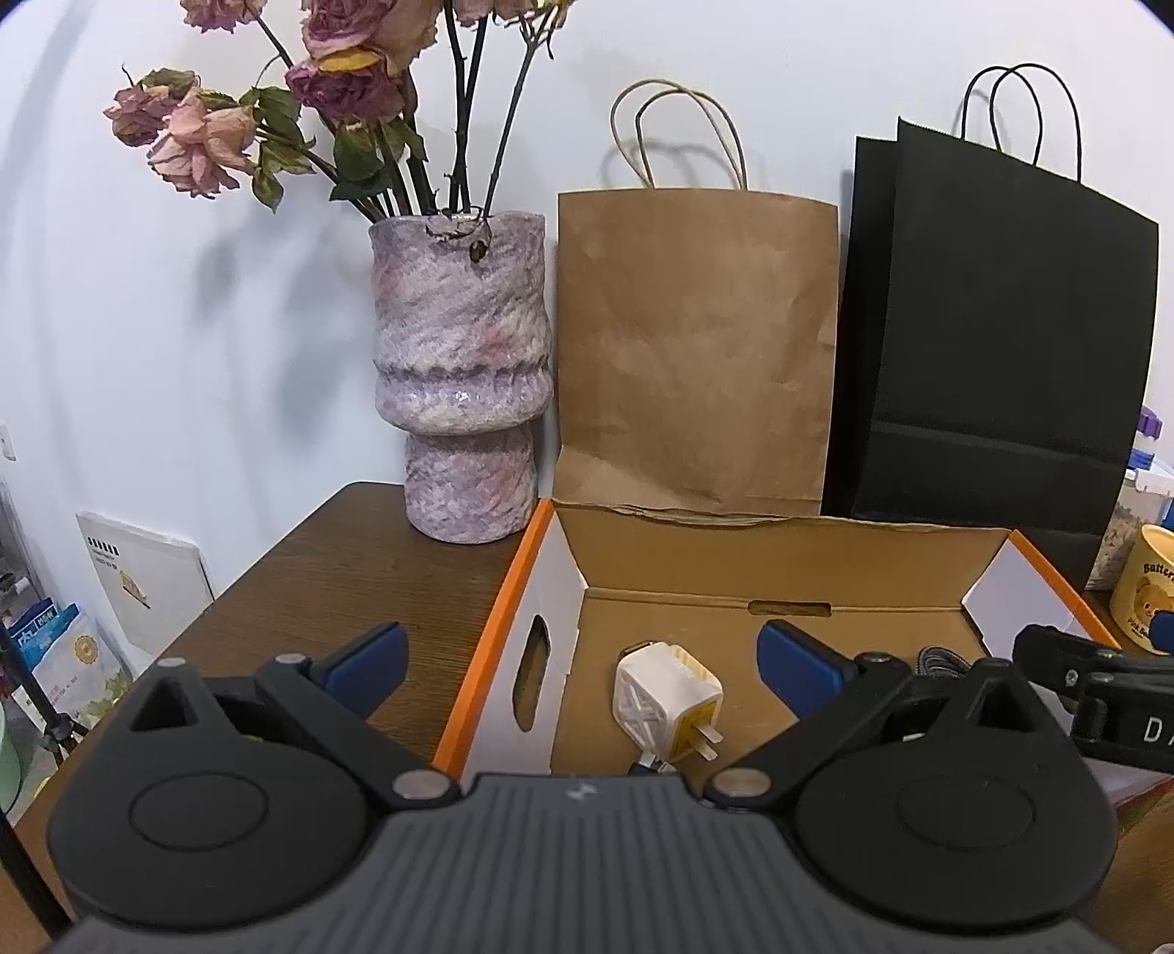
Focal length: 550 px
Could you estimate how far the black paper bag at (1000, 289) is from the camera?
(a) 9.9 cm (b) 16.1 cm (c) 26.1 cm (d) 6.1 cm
(c)
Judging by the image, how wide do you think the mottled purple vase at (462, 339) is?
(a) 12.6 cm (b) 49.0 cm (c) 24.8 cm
(a)
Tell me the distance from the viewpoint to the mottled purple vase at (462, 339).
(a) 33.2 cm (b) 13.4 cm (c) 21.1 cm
(a)
